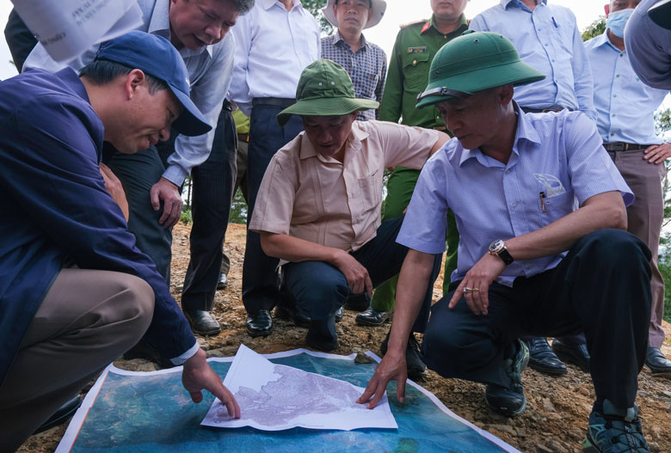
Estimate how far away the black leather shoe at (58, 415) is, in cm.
166.4
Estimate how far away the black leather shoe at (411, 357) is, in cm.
222.3
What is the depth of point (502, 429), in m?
1.862
